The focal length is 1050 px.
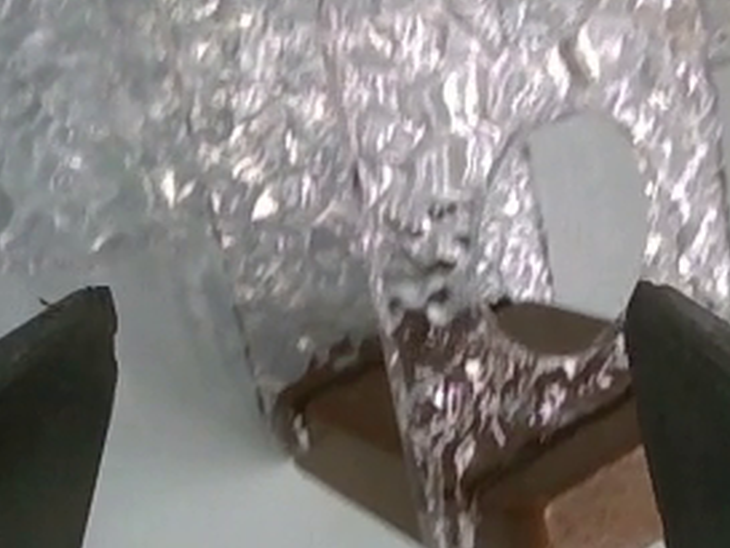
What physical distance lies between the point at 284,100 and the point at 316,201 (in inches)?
0.85

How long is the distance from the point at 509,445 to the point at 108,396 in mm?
61

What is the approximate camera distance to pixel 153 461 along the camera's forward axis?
7.91 inches

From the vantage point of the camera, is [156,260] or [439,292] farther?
[156,260]

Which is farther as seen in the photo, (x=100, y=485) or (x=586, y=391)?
(x=100, y=485)

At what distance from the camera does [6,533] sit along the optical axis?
10.8cm

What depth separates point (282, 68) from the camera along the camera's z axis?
0.204m

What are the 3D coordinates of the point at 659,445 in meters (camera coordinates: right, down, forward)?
(0.039, 0.023, 0.140)

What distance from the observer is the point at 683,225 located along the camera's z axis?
0.181 meters

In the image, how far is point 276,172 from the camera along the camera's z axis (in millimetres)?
206

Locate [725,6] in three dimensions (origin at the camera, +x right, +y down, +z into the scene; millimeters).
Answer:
(98, -72, 274)

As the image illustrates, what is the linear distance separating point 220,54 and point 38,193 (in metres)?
0.043

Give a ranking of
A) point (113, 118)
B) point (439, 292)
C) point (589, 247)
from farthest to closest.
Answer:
point (589, 247)
point (113, 118)
point (439, 292)

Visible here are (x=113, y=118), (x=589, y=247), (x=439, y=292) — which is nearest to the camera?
(x=439, y=292)

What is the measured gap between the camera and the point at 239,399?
209 mm

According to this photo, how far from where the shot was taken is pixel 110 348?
147 millimetres

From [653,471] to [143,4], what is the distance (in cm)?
11.8

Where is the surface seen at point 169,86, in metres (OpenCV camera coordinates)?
(-0.036, -0.035, 0.192)

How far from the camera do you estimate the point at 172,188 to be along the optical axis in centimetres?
19.5

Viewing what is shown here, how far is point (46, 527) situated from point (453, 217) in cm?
6.9

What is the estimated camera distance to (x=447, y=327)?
0.510 ft

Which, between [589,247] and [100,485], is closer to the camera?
[100,485]
